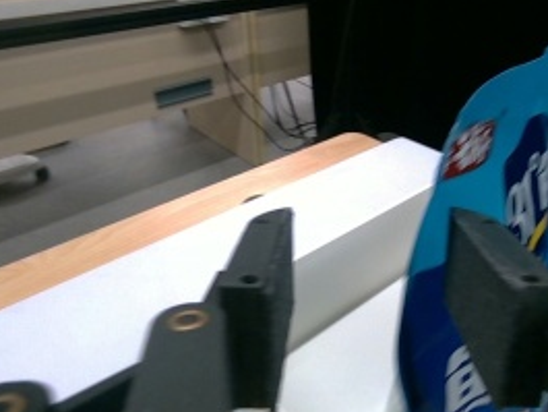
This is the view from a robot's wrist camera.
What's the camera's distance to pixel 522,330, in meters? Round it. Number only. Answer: 0.07
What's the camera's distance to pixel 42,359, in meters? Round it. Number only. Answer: 0.37
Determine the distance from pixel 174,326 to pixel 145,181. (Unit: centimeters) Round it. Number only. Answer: 184
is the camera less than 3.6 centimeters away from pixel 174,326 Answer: No
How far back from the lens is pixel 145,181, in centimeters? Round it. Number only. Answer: 185
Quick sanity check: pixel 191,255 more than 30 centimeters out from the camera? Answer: Yes
